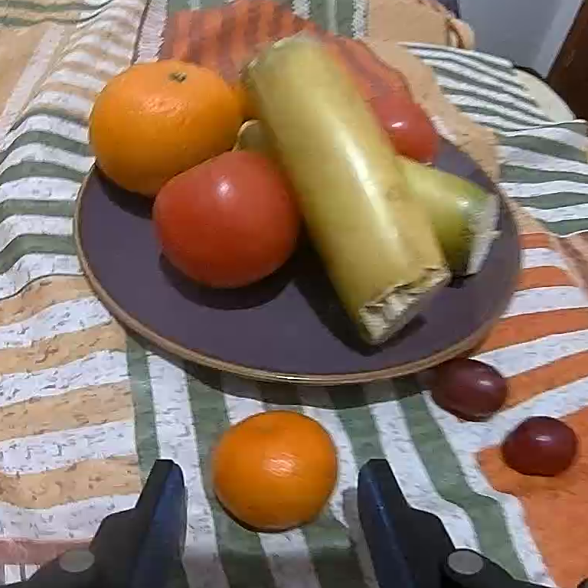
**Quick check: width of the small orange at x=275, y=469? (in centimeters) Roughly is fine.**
Around 3cm

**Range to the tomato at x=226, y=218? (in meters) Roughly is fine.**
Around 0.14m

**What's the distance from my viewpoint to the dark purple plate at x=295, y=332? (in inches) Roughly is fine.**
Around 6in

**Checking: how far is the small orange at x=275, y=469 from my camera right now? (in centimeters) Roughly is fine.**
Around 12cm

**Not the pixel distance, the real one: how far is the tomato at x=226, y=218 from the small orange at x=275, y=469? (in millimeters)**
Around 77mm

